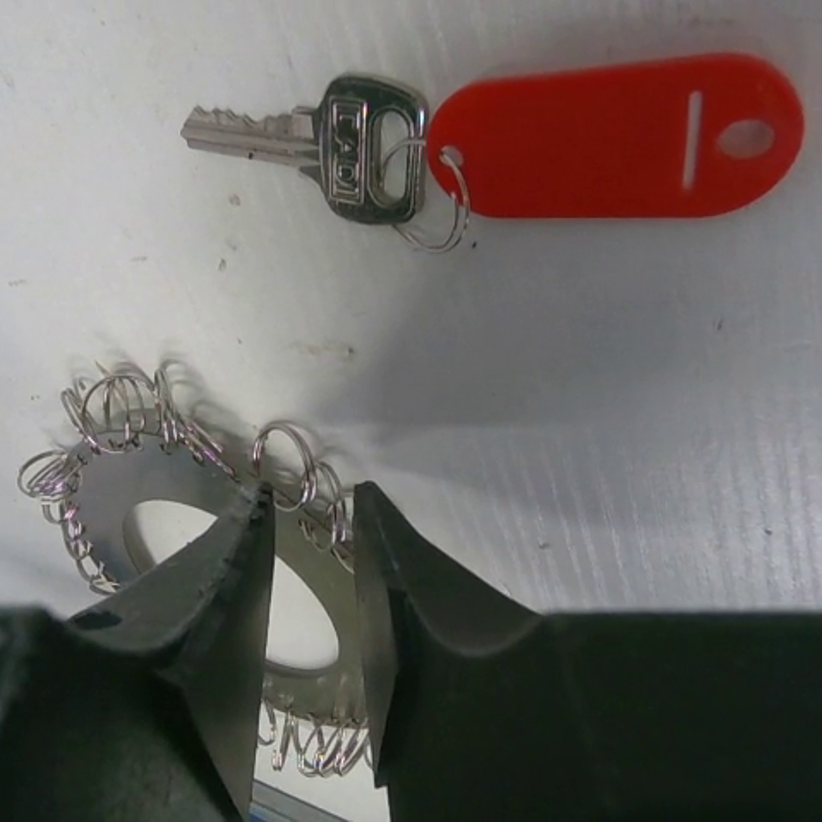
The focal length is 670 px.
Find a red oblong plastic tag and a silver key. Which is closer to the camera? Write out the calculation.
Red oblong plastic tag: at (692, 136), depth ≈ 8.4 cm
Silver key: at (330, 139), depth ≈ 11.7 cm
Comparison: 8.4 < 11.7
Closer to the camera: red oblong plastic tag
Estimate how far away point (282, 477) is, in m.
0.181
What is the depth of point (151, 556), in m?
0.254
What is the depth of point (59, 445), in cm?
24.6
